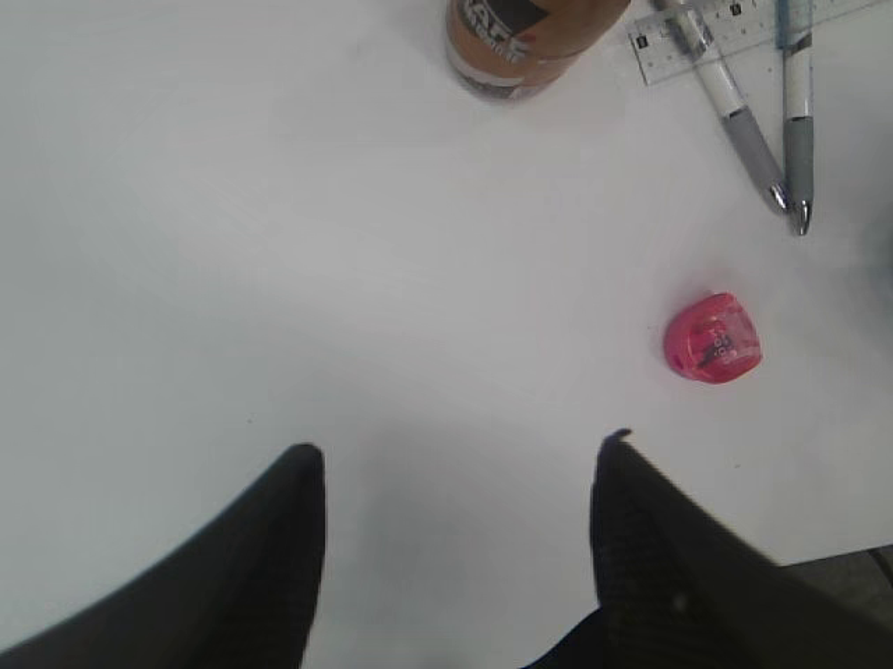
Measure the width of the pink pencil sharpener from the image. roughly 41mm
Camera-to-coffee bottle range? roughly 253mm
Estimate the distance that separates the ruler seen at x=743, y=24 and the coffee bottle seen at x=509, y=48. roughly 142mm
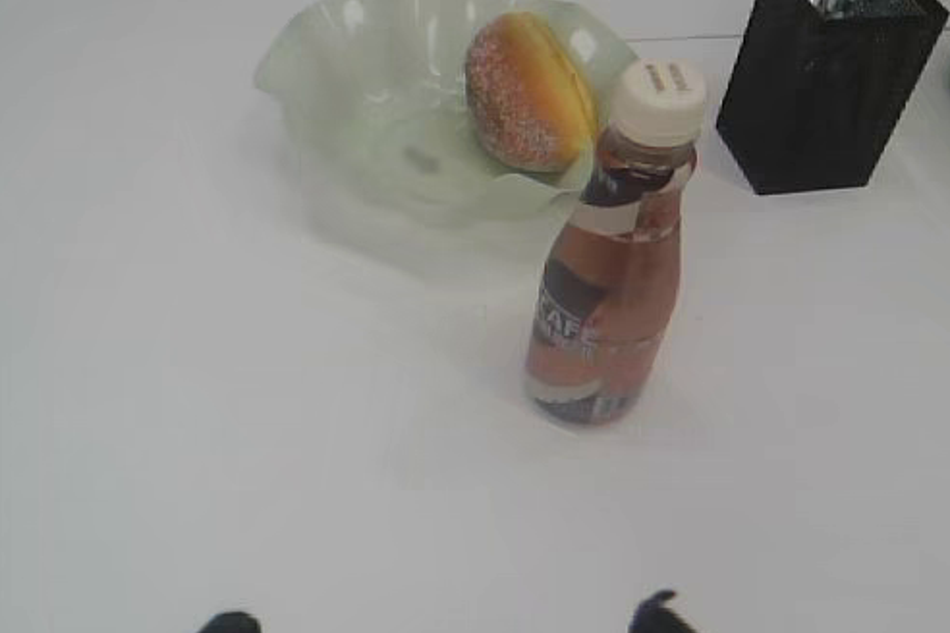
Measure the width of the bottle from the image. roughly 47mm
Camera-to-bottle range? roughly 389mm
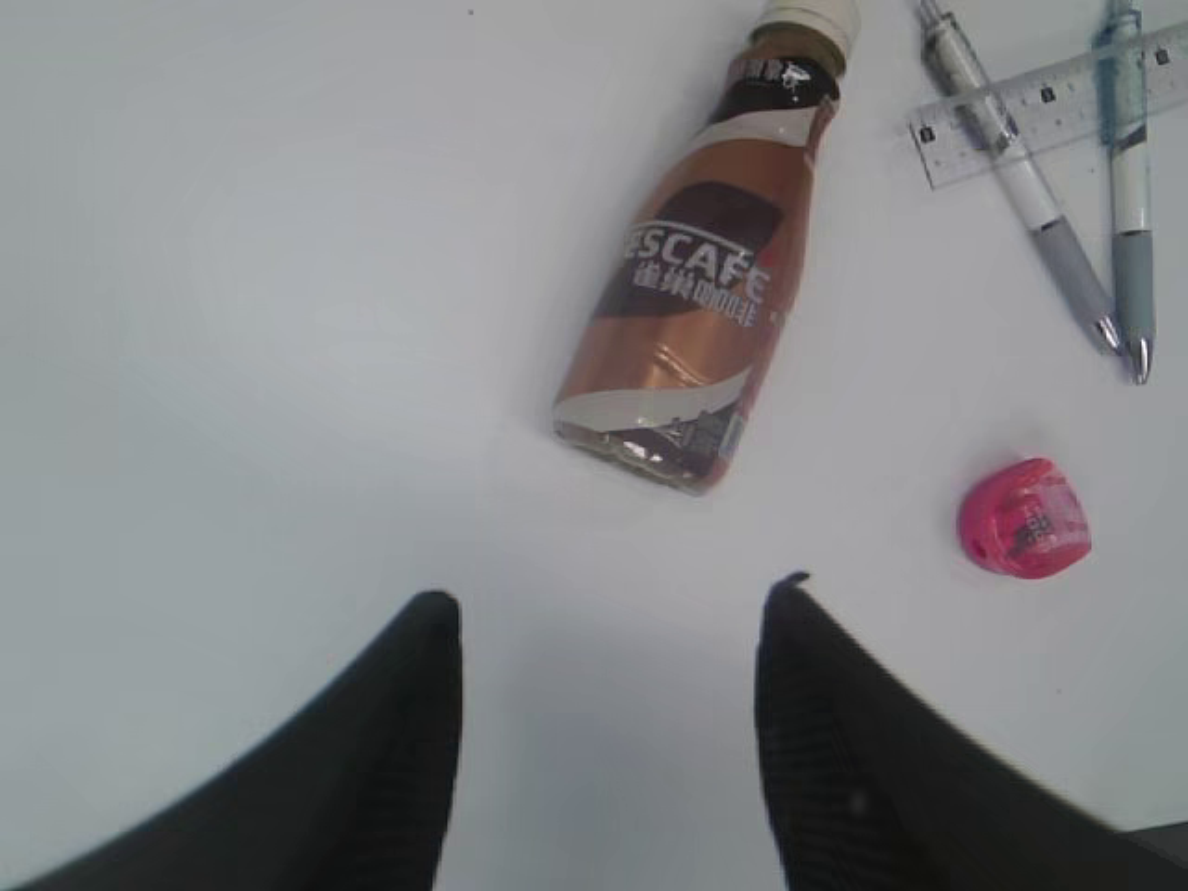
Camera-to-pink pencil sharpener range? roughly 318mm
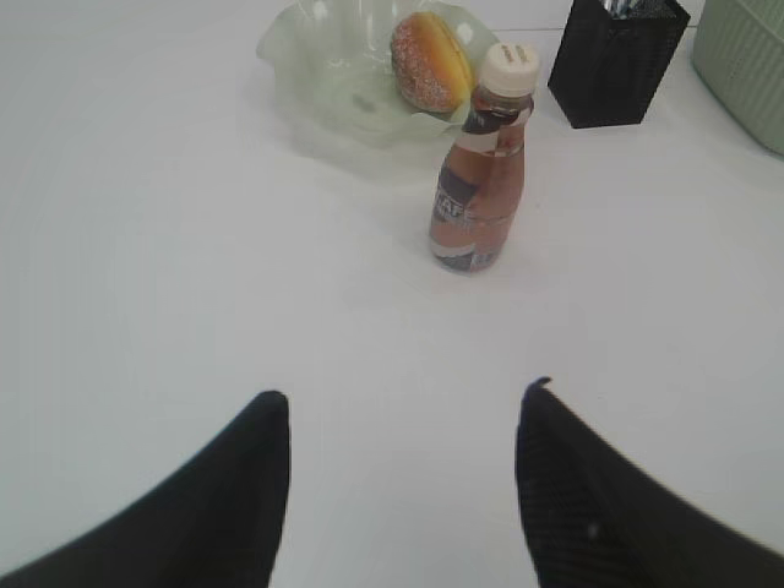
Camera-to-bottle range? roughly 388mm
